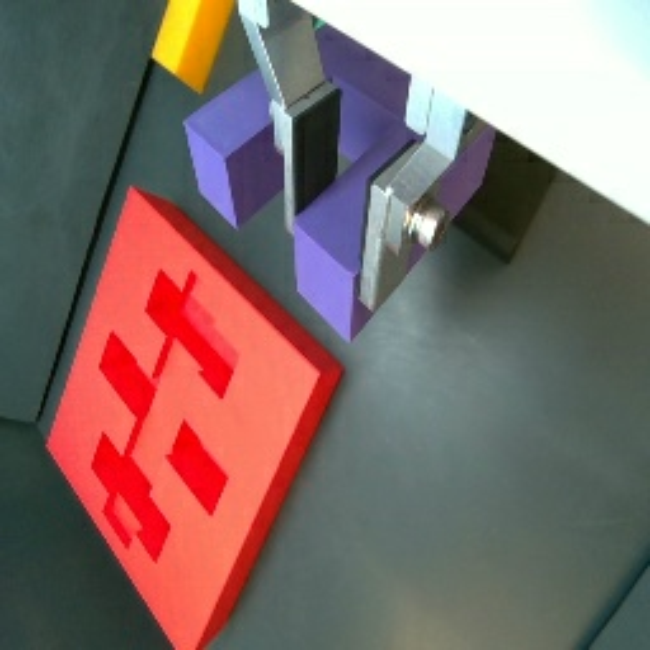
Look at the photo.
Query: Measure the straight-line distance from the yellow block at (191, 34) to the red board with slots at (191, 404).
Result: 25.6 cm
